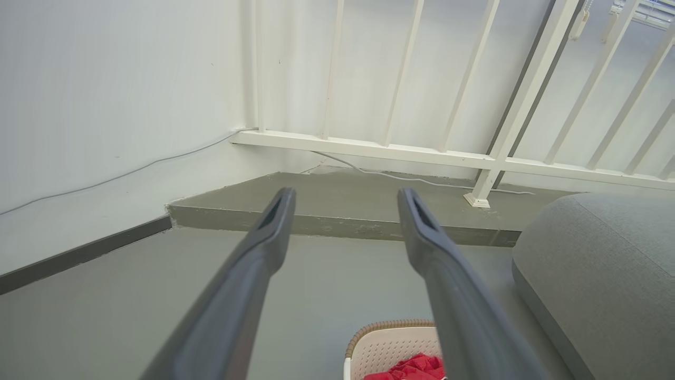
How long would a straight line from the point at <167, 325> to the point at <433, 355> be, in millimeters? Answer in JSON.
Answer: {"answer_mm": 502}
Depth to the point at <167, 325>, please. (Unit: millimeters) Answer in JSON.
Answer: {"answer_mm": 485}
Can you tell how far the point at <433, 355> is from the camera, in millimeters? Answer in JSON.
Answer: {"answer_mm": 439}
